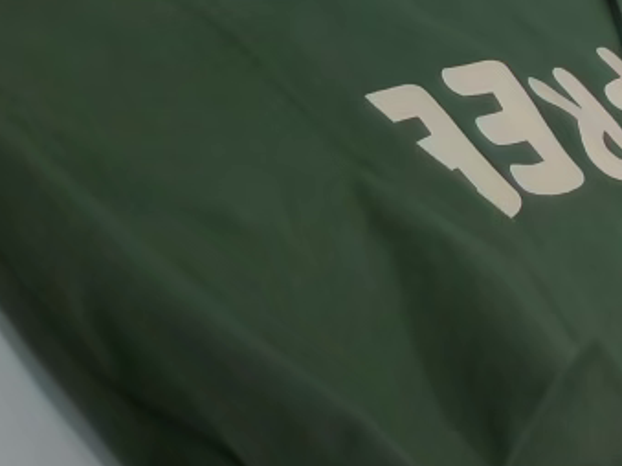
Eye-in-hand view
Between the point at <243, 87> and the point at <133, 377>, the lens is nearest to the point at <133, 377>.
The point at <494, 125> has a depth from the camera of 36.3 centimetres.
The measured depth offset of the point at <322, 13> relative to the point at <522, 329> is 6.8 centimetres.
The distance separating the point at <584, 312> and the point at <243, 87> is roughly 11.8 centimetres.
